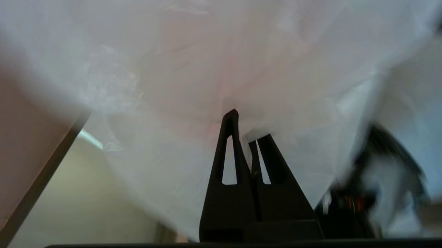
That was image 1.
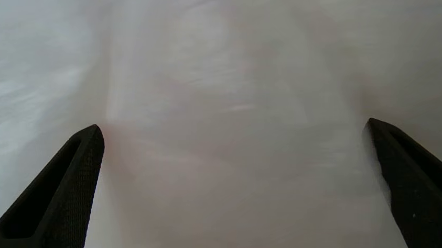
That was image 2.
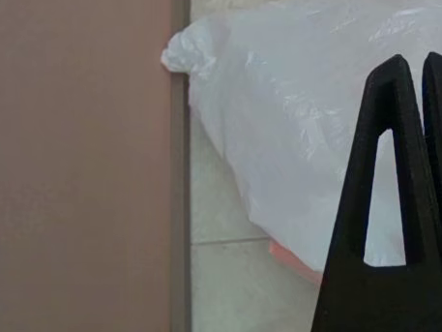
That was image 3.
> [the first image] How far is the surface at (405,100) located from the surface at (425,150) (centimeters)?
22.7cm
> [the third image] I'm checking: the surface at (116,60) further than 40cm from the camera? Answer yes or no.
yes
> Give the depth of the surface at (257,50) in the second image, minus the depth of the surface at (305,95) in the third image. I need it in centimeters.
-36.5cm
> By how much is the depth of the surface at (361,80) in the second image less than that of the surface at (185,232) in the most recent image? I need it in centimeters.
51.9cm
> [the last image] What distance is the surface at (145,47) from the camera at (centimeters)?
60.4cm
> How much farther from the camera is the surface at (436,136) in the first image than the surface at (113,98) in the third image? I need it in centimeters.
15.0cm
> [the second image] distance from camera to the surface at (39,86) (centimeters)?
24.3cm
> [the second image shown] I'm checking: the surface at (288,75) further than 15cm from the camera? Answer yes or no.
yes
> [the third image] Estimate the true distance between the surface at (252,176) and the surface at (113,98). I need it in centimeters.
12.9cm
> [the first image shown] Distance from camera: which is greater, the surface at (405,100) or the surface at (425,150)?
the surface at (425,150)
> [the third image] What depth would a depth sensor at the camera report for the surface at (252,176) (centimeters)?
55.2cm
